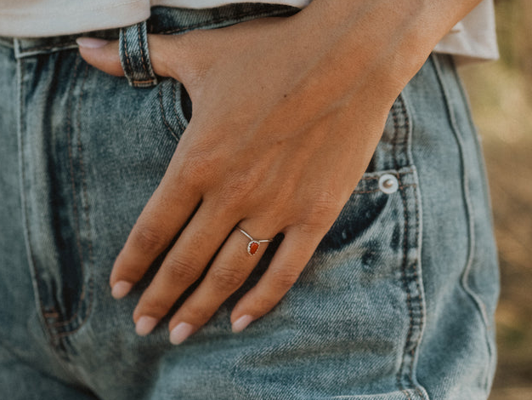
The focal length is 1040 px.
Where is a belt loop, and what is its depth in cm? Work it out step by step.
Pixel: (137, 55)
Opposite edges: (132, 24), (142, 86)
Size in pixels = sqrt((142 - 132)^2 + (86 - 24)^2) = 63 px
Physical size ≈ 3.2 cm
Depth = focal length * physical size / size in pixels = 1040 * 3.2 / 63 = 52.8 cm
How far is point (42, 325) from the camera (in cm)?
58.9
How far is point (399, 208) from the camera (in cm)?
51.3
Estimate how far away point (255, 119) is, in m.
0.506
